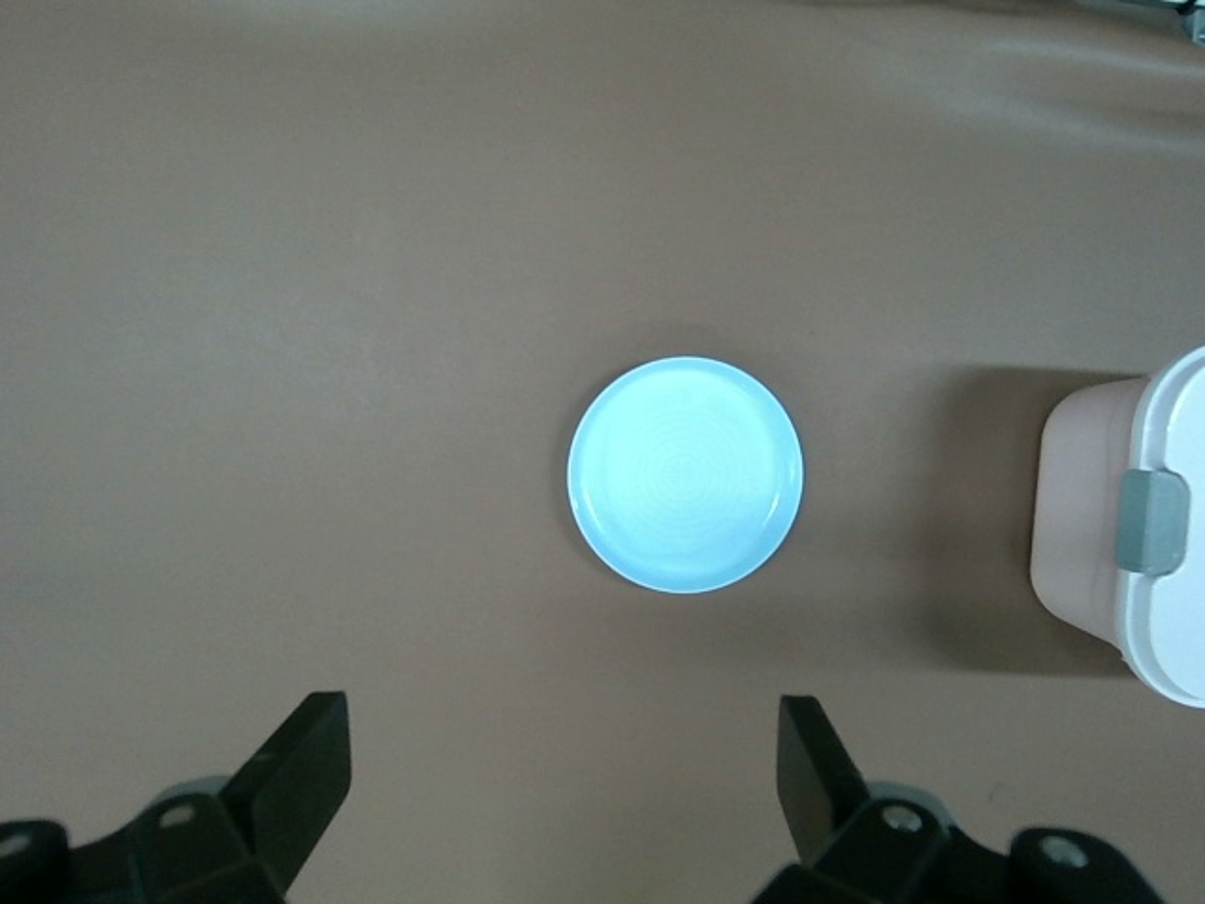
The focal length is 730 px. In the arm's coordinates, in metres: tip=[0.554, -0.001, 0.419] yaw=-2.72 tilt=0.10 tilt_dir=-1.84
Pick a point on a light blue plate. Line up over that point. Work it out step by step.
Light blue plate: pixel (684, 452)
Spot straight below the gripper: (563, 533)
Gap right in the picture ≈ 0.098 m
Gap up in the picture ≈ 0.063 m
Picture right, in the arm's axes = (cos(yaw), sin(yaw)) = (cos(-2.72), sin(-2.72)) = (-0.912, -0.409)
Picture up, in the arm's axes = (-sin(yaw), cos(yaw)) = (0.409, -0.912)
Move = gap right × picture right + gap up × picture up = 0.098 × (-0.912, -0.409) + 0.063 × (0.409, -0.912) = (-0.064, -0.098) m
New position = tip + move = (0.554, -0.001) + (-0.064, -0.098) = (0.490, -0.099) m
Length of the move = √((-0.064)² + (-0.098)²) = 0.117 m
Lined up before moving (within 0.02 m)? 0.117 ≥ 0.02, so no
